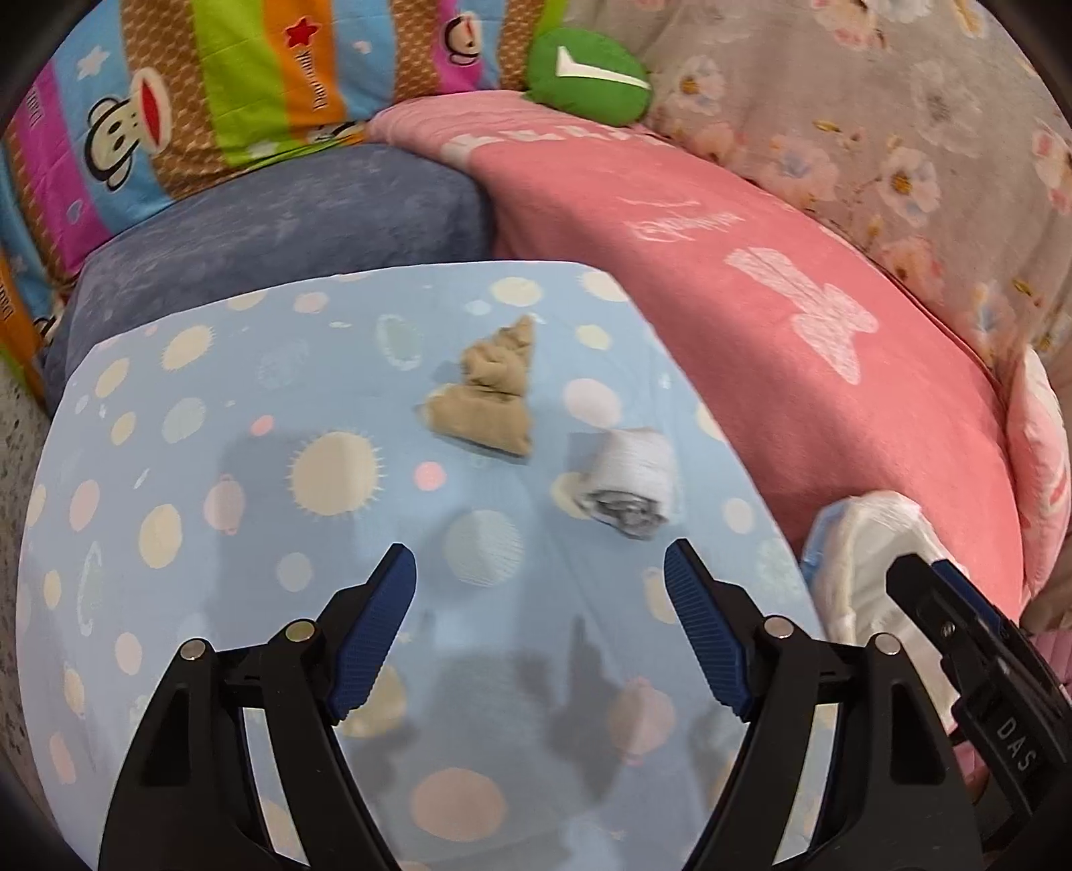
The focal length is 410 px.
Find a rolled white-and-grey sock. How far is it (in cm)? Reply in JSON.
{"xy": [630, 484], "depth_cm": 22.8}
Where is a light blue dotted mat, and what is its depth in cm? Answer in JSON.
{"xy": [269, 537], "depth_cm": 20.7}
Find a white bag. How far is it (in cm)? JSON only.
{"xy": [865, 570], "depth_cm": 34.0}
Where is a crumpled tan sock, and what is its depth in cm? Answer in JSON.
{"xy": [491, 396], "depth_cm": 26.1}
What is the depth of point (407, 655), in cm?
18.8
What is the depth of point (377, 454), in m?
0.26
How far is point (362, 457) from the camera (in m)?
0.25
